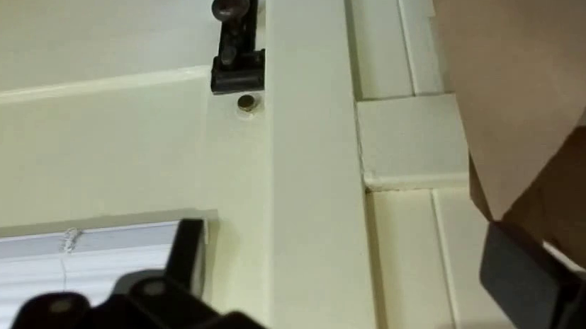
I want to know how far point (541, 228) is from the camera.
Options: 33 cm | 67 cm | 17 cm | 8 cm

33 cm

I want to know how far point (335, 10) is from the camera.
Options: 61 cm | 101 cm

61 cm

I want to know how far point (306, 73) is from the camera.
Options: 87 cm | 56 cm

56 cm

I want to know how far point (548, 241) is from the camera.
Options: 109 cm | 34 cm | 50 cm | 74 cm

34 cm

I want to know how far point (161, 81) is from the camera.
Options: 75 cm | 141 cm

75 cm

